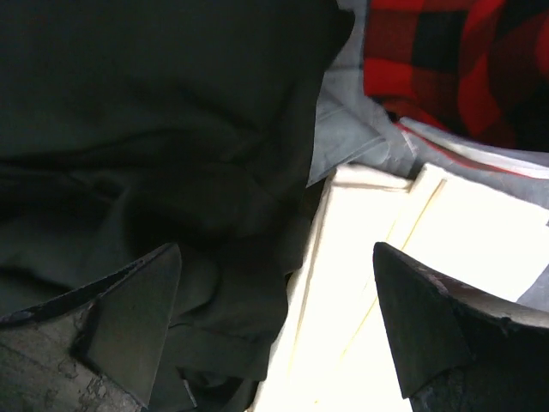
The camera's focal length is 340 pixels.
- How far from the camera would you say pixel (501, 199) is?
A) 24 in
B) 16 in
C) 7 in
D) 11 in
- D
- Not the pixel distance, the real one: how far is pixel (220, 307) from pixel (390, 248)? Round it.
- 4 in.
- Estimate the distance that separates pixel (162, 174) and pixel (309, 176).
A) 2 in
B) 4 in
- B
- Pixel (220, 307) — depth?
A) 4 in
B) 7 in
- B
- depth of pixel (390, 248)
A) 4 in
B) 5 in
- B
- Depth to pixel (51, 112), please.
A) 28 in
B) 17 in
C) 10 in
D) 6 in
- D
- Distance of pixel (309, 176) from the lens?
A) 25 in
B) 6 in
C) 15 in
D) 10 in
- D
